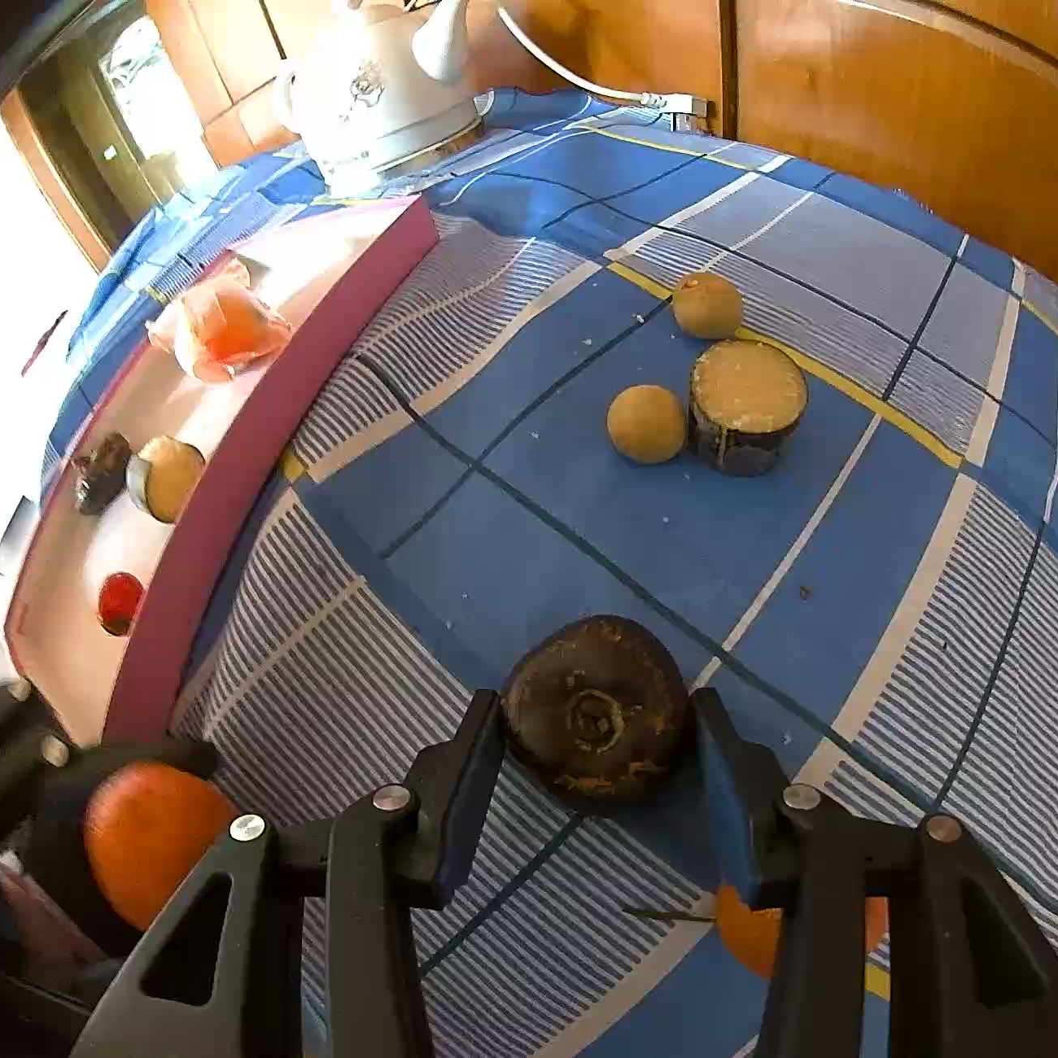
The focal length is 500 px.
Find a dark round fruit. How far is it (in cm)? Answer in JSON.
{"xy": [597, 710], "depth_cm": 10.3}
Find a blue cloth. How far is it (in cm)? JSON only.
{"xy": [981, 601], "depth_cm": 12.1}
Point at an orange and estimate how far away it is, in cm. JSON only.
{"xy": [751, 934], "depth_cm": 7.7}
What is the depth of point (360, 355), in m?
0.169
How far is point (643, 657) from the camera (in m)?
0.108
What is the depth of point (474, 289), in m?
0.191
